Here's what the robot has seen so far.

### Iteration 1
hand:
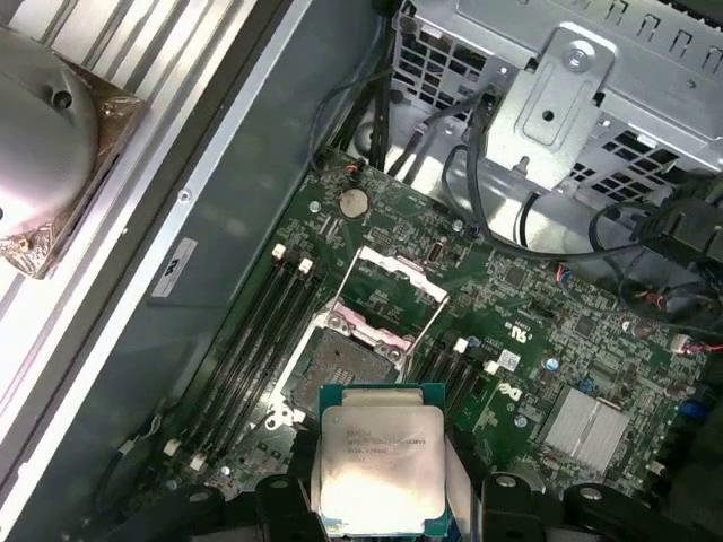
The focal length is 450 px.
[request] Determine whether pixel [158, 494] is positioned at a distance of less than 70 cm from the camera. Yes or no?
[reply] Yes

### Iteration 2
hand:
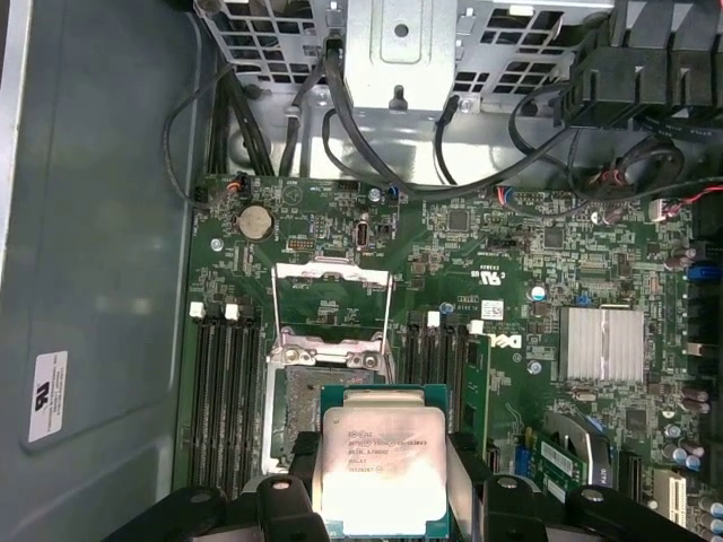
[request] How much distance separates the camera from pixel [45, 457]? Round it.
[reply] From the look of it, pixel [45, 457] is 16 cm from the camera.
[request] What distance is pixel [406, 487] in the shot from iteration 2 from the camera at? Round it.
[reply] The distance from the camera to pixel [406, 487] in the shot from iteration 2 is 15 cm.

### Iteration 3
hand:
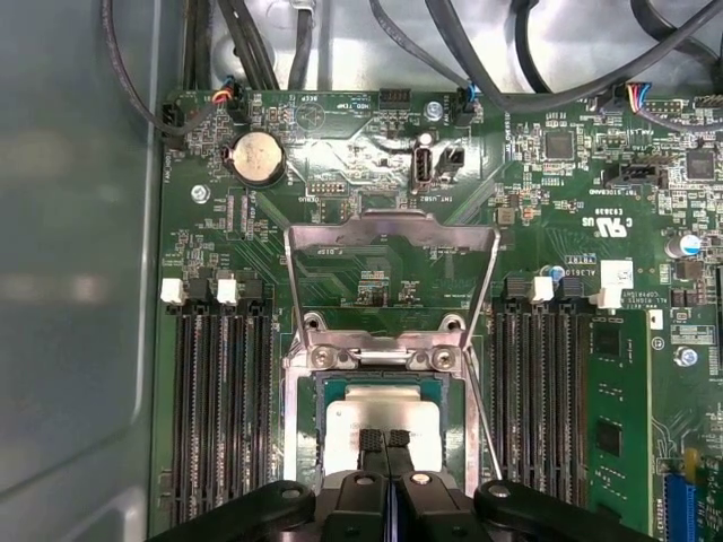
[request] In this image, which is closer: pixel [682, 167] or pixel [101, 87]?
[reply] Pixel [682, 167] and pixel [101, 87] differ in depth, and the closer of them is pixel [101, 87].

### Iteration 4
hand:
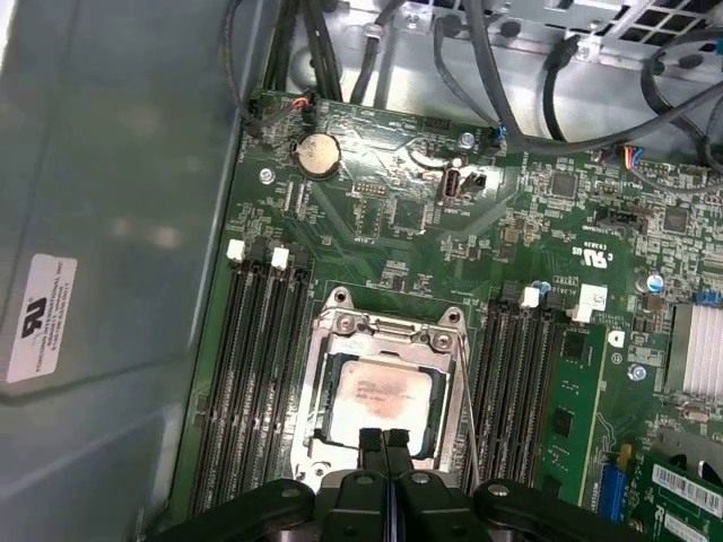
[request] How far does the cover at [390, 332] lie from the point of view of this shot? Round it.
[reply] Along the camera's viewing axis, the cover at [390, 332] is 21 cm out.

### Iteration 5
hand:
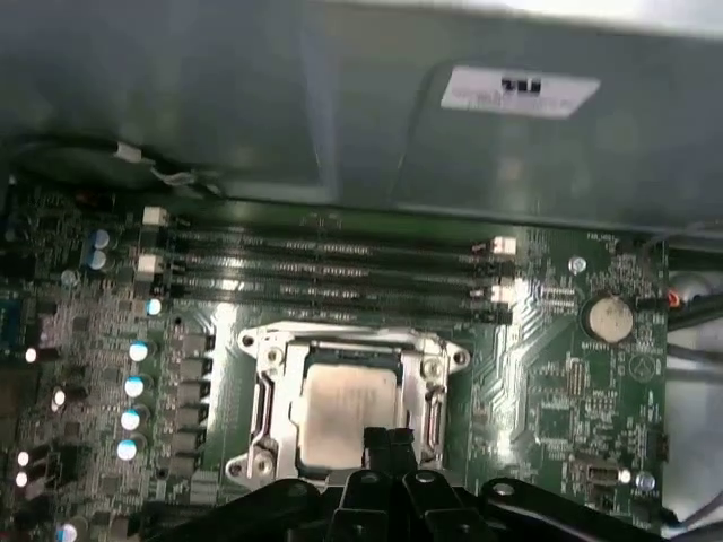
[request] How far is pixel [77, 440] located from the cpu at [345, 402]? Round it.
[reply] The distance of pixel [77, 440] from the cpu at [345, 402] is about 12 cm.
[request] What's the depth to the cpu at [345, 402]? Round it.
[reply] Measured from the camera, the cpu at [345, 402] is 19 cm away.
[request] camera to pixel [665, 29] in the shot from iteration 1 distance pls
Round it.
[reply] From the look of it, pixel [665, 29] in the shot from iteration 1 is 24 cm from the camera.
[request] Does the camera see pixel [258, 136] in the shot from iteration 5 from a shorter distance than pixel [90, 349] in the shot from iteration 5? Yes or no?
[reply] Yes

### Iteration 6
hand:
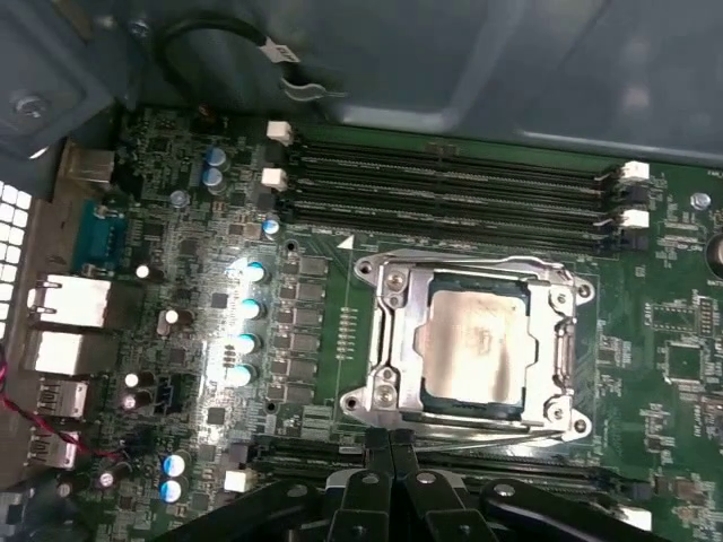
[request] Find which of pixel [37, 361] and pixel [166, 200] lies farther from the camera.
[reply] Comparing pixel [166, 200] and pixel [37, 361], the more distant object is pixel [166, 200].
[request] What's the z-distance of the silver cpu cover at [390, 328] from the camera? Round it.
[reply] From the lens, the silver cpu cover at [390, 328] is about 18 cm away.
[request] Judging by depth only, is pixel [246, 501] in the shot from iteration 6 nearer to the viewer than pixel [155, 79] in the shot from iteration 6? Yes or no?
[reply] Yes
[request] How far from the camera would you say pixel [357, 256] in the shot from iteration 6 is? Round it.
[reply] Looking through the camera, pixel [357, 256] in the shot from iteration 6 is about 19 cm away.
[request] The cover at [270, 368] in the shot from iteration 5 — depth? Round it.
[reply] Seen from the camera, the cover at [270, 368] in the shot from iteration 5 lies at a depth of 19 cm.
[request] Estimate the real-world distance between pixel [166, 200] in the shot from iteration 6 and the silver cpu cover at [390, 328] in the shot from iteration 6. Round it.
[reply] The silver cpu cover at [390, 328] in the shot from iteration 6 lies at a distance from pixel [166, 200] in the shot from iteration 6 of about 11 cm.
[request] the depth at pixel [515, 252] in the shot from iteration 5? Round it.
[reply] Pixel [515, 252] in the shot from iteration 5 lies at roughly 20 cm from the camera.
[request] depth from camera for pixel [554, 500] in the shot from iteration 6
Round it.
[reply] Seen from the camera, pixel [554, 500] in the shot from iteration 6 lies at a depth of 10 cm.
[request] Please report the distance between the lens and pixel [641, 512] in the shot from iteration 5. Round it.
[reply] The scene depth at pixel [641, 512] in the shot from iteration 5 is 20 cm.
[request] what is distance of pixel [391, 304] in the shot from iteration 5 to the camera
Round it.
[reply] In camera coordinates, pixel [391, 304] in the shot from iteration 5 has a depth of 20 cm.
